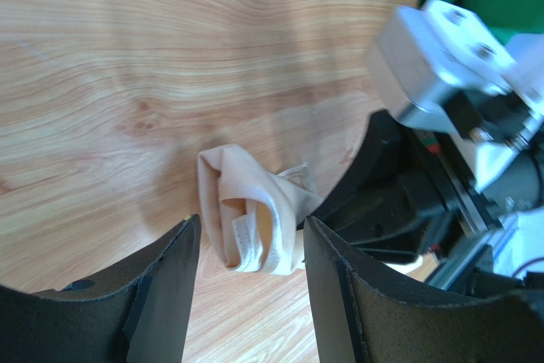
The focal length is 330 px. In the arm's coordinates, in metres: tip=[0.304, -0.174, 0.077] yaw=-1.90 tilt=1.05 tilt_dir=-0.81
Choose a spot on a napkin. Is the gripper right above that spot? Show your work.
Napkin: pixel (248, 218)
Going straight down, the gripper lands at: (182, 214)
Gap right in the picture ~ 0.020 m
Gap up in the picture ~ 0.000 m
Picture right, in the arm's axes = (cos(yaw), sin(yaw)) = (cos(-1.90), sin(-1.90)) = (-0.323, -0.946)
Picture up, in the arm's axes = (-sin(yaw), cos(yaw)) = (0.946, -0.323)
Move = gap right * picture right + gap up * picture up = 0.020 * (-0.323, -0.946) + 0.000 * (0.946, -0.323) = (-0.006, -0.019) m
Target = tip + move = (0.304, -0.174) + (-0.006, -0.019) = (0.298, -0.193) m
Length of the move = sqrt((-0.006)**2 + (-0.019)**2) = 0.01992 m
Lined up (within 0.02 m)? 0.01992 < 0.02, so yes
